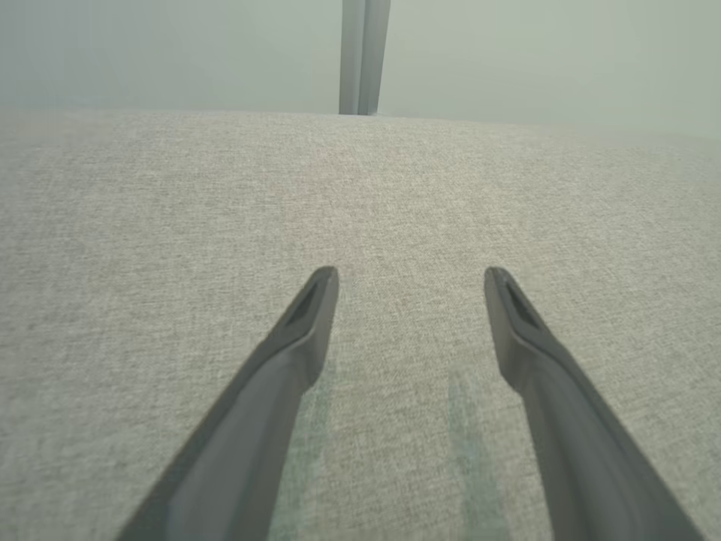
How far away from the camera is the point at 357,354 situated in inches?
5.01

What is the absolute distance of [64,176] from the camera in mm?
184

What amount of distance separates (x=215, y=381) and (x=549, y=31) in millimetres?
681

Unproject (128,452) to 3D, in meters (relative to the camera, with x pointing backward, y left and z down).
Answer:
(-0.102, 0.061, 0.048)

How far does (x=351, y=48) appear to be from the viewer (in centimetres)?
50.6

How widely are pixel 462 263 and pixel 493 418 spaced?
0.070 m

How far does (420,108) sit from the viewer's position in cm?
59.5

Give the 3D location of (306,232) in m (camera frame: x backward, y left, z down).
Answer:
(-0.168, 0.023, -0.017)

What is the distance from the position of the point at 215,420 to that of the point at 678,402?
0.159m

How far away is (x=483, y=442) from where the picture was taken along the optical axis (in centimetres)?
11.1

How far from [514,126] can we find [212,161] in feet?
0.802

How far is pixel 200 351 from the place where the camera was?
0.405 ft

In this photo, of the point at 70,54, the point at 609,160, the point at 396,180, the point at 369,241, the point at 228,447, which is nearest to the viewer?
the point at 228,447

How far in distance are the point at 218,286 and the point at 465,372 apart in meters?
0.095

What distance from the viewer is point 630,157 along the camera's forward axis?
294 mm

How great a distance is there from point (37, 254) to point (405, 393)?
0.478 ft

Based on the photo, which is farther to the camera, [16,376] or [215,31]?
[215,31]

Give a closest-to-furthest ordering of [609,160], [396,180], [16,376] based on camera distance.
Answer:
[16,376]
[396,180]
[609,160]

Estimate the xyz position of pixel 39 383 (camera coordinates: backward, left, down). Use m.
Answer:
(-0.112, 0.092, 0.032)

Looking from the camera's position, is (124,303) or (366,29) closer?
(124,303)

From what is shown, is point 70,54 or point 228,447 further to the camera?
point 70,54

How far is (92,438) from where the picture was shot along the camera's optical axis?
103mm

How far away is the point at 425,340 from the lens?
0.133 metres
